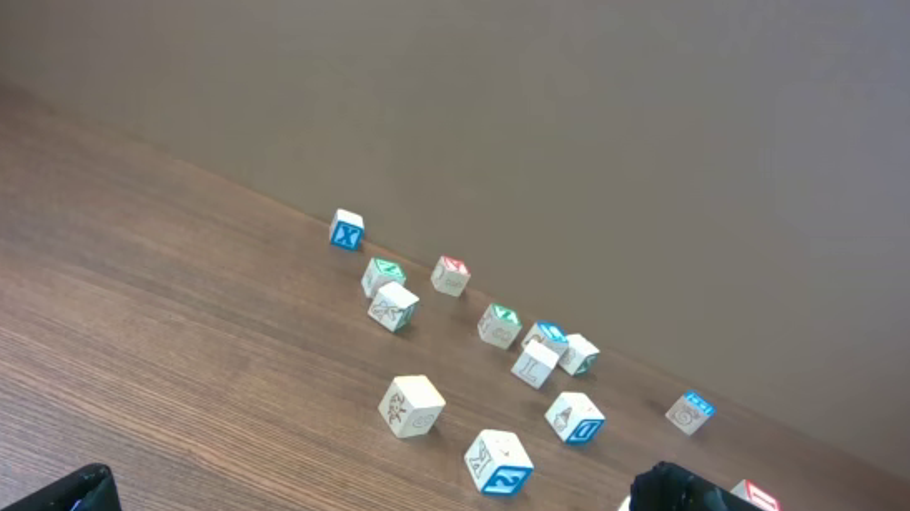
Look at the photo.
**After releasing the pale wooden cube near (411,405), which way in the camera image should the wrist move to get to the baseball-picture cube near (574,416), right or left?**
Right

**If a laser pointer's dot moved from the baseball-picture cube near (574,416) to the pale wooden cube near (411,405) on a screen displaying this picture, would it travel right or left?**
Left

